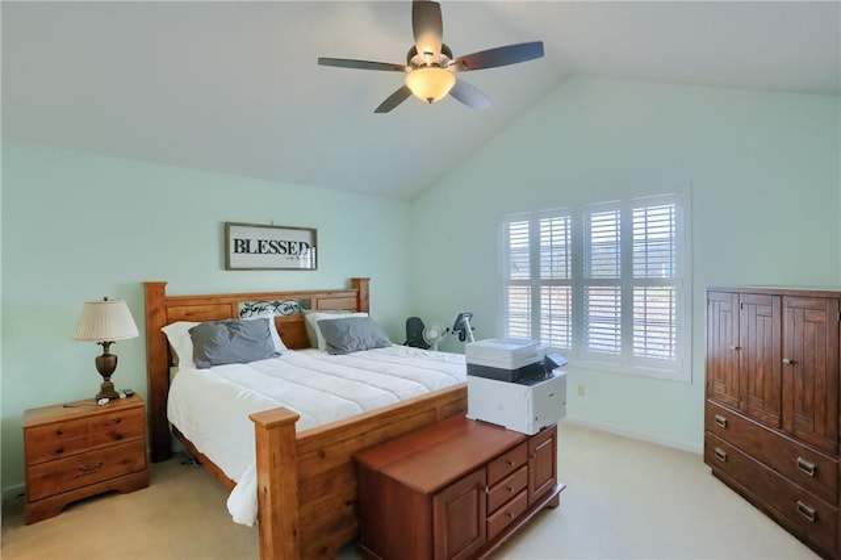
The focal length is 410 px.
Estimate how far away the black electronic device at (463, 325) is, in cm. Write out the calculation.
Opposite edges: (462, 312), (462, 342)
Physical size: about 31.1 cm
Size in pixels = 342 - 312 = 30 px
Depth = focal length * physical size / size in pixels = 410 * 31.1 / 30 = 425.0 cm
